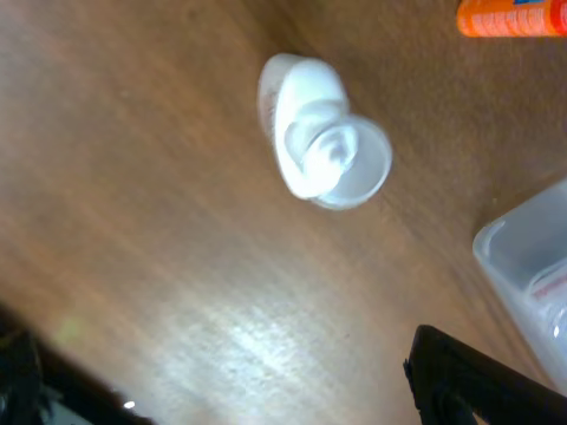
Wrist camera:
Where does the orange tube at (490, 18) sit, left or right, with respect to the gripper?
Right.
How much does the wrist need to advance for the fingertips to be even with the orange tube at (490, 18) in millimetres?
162 millimetres.
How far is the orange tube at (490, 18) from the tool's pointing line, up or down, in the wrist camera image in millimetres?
77 millimetres up.
